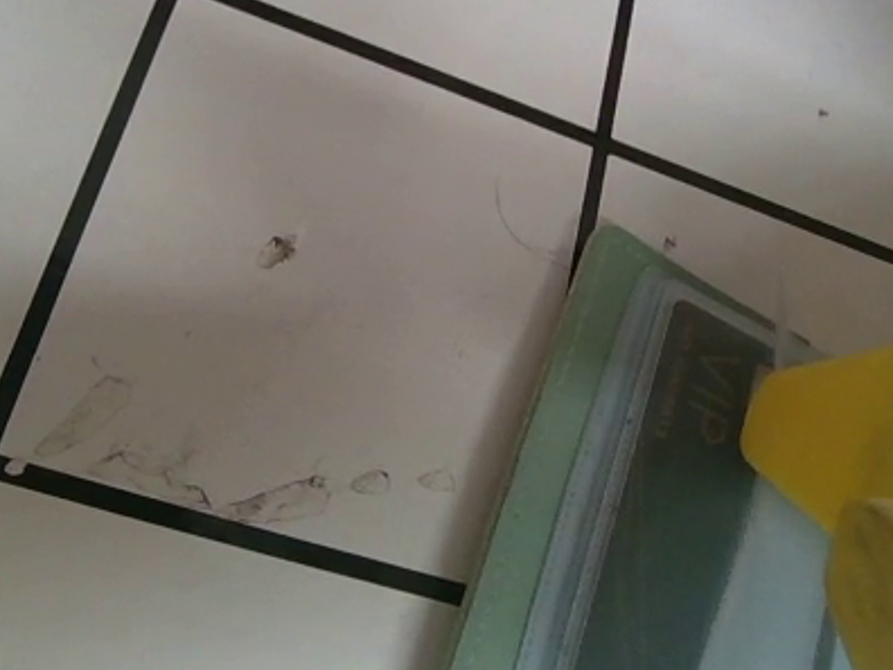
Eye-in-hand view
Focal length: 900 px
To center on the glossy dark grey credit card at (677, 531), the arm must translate right.
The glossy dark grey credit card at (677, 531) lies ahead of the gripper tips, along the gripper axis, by 2.4in.
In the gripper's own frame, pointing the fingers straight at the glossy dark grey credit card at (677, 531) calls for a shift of 2.3in right and 2.5in down.
